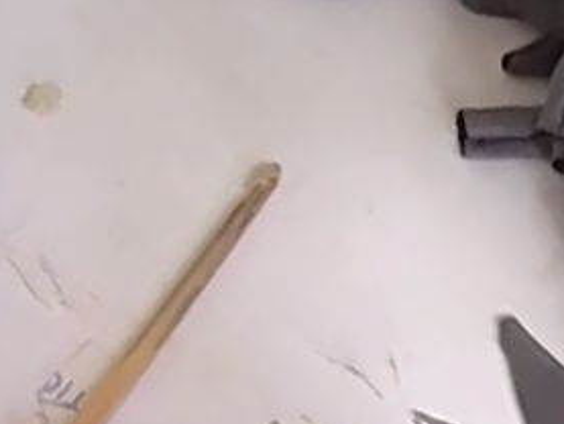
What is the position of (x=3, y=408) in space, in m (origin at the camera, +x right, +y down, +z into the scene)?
(-0.137, 0.097, 0.569)

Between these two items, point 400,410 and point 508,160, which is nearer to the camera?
point 400,410

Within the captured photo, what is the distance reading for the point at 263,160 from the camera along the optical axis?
0.66 metres

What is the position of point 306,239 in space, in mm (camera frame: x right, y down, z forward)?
(14, 15, 628)

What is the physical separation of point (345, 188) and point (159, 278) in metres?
0.12

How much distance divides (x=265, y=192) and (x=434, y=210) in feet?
0.31

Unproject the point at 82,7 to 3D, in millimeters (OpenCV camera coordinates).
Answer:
(-120, -123, 705)

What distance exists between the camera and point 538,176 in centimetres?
64.7

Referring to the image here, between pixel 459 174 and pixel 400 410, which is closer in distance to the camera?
pixel 400 410

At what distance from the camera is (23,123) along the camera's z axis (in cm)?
66.8

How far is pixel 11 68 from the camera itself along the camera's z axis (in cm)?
68.1

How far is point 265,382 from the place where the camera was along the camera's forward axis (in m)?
0.58

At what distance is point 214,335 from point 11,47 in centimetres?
22.4

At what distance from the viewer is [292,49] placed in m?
0.71

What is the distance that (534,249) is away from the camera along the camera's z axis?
0.62 meters

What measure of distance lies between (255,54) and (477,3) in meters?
0.14

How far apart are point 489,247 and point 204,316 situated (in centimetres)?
16.0

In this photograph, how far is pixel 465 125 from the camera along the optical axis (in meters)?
0.67

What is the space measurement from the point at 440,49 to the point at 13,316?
0.30 m

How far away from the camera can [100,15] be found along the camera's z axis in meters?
0.71
